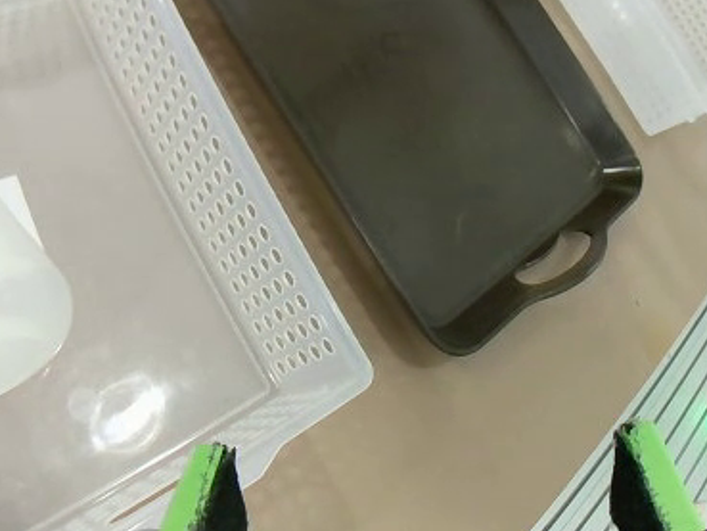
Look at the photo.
Between pixel column 566, row 22 and the tray seen at column 416, row 110, the one closer to the camera is the tray seen at column 416, row 110.
Of pixel column 242, row 123 and pixel column 8, row 238, the shallower in depth is pixel column 8, row 238.
The distance from the camera to pixel column 378, row 403 is 0.392 meters.
The photo places pixel column 320, row 179 at a depth of 0.417 meters.
The camera's distance to pixel column 543, row 284 comes out to 0.444 meters.
Pixel column 621, row 223 appears at a camera distance of 0.554 meters.
